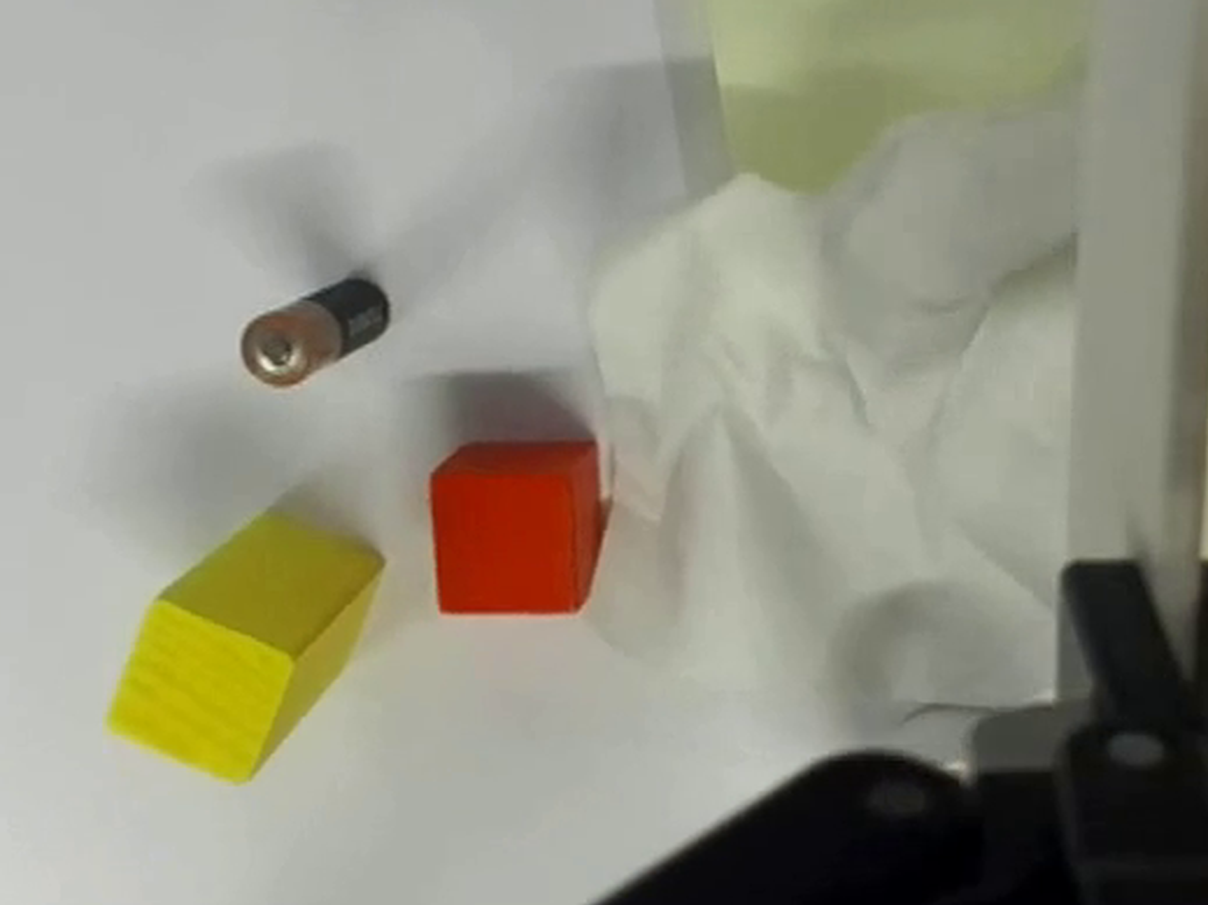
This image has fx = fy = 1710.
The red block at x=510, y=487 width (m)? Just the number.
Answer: 0.032
